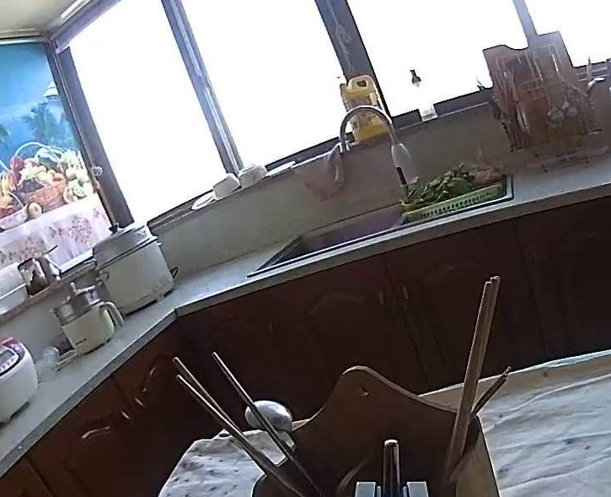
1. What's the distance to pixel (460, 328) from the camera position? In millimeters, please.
1328
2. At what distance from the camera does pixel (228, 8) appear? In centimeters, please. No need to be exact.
209
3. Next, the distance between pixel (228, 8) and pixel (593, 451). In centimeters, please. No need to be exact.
219
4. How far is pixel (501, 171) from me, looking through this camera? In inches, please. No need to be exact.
62
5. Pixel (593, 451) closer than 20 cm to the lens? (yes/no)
No.
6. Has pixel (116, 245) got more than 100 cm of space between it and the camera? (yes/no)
Yes.
